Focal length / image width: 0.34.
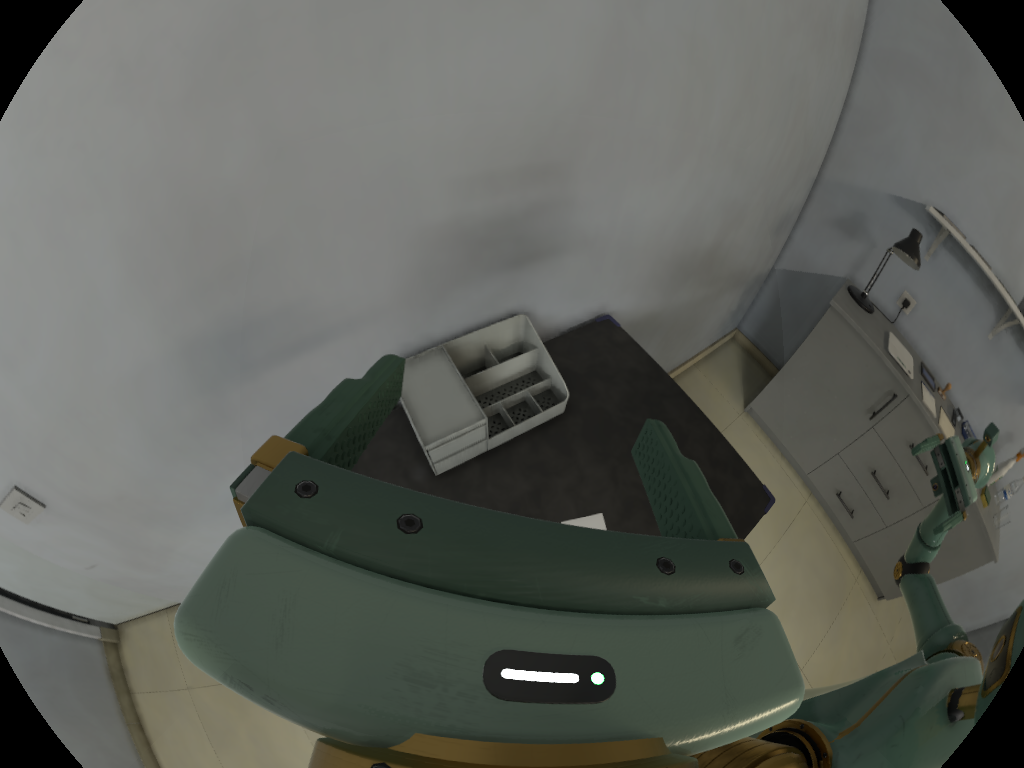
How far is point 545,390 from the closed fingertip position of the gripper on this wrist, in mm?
532

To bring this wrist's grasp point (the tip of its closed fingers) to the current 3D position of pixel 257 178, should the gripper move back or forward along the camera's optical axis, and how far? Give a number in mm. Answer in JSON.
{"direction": "forward", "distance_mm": 98}

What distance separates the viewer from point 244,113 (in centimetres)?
19.0

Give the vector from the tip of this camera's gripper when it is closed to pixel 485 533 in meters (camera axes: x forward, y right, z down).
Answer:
(-0.094, -0.011, 0.016)

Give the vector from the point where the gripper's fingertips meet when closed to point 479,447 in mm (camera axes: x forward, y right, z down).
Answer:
(425, -61, 97)

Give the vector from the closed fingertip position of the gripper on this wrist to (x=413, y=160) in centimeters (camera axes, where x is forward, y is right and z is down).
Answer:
(18.9, -12.3, -27.5)

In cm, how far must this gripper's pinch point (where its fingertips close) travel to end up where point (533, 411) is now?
50.2

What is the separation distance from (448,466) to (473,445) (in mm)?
63

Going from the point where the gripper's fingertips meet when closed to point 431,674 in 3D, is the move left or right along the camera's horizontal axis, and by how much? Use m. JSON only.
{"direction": "left", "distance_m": 0.016}

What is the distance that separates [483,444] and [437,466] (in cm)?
8.6

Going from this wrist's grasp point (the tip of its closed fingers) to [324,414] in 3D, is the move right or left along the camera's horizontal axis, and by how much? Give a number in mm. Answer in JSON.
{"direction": "left", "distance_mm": 63}

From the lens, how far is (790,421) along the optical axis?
127.2 centimetres

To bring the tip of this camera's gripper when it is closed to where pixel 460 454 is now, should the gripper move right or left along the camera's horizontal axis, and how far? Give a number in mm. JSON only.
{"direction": "left", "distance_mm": 91}

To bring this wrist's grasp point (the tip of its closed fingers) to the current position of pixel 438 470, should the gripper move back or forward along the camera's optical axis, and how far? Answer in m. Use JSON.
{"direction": "forward", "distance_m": 0.410}

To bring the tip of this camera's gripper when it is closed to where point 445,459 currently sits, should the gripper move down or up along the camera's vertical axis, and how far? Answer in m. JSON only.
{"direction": "down", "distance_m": 0.110}

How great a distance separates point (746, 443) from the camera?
143.3 cm

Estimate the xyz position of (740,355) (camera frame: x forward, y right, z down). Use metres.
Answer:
(1.780, 1.381, -0.172)

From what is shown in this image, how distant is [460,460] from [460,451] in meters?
0.038

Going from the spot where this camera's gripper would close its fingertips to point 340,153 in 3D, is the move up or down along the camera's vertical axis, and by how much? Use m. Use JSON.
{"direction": "up", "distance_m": 0.261}

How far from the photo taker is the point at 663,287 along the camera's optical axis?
0.912m
